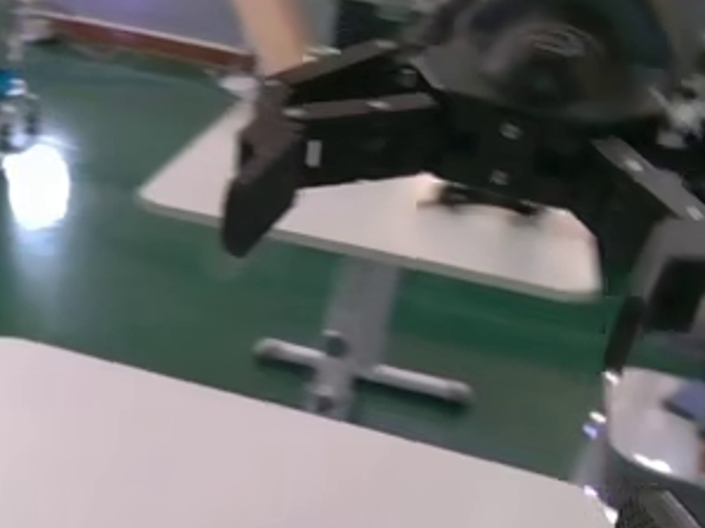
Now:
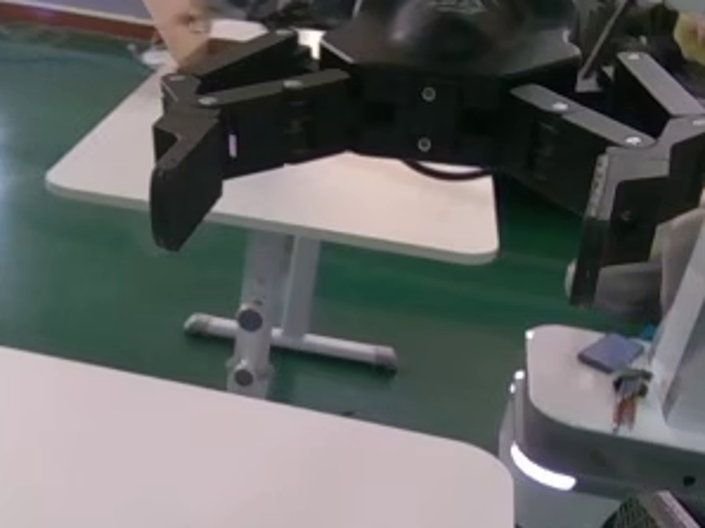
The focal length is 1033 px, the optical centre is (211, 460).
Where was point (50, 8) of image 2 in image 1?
[134, 31]
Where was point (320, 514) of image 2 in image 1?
out of view
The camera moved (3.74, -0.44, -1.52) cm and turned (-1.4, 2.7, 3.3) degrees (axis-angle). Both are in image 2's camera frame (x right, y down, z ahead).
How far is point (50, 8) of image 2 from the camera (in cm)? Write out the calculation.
In image 1: (134, 31)
Lens distortion: small
Without the rotation = (134, 31) rotated by (1.4, -2.7, -3.3) degrees = (58, 5)
Disparity in x = 58 − 50 = 8 px, too small to triangulate
Depth by eye ≈ 472.0 cm
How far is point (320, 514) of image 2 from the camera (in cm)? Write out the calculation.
In image 1: out of view, so can't triangulate
Depth by eye ≈ 80.1 cm
